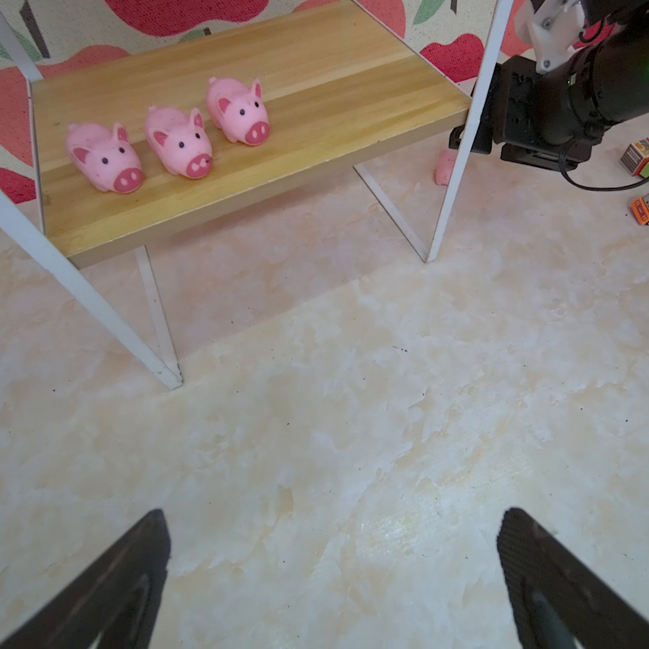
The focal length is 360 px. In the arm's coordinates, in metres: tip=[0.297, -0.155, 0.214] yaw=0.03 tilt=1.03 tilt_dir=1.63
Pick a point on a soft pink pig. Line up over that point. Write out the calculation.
Soft pink pig: at (176, 133)
Spot straight below the gripper: (344, 551)
Offset right in the picture ~ -0.090 m
Offset up in the picture ~ 0.190 m
Picture right, in the arm's axes = (cos(yaw), sin(yaw)) = (cos(0.03), sin(0.03)) = (1.000, 0.030)
Picture up, in the arm's axes = (-sin(yaw), cos(yaw)) = (-0.030, 1.000)
Move = offset right * picture right + offset up * picture up = -0.090 * (1.000, 0.030) + 0.190 * (-0.030, 1.000) = (-0.096, 0.187) m
New position = tip + move = (0.297, -0.155) + (-0.096, 0.187) = (0.201, 0.032) m
Distance to move = sqrt((-0.096)**2 + 0.187**2) = 0.210 m
Lined up already (within 0.02 m)? 0.210 >= 0.02, so no
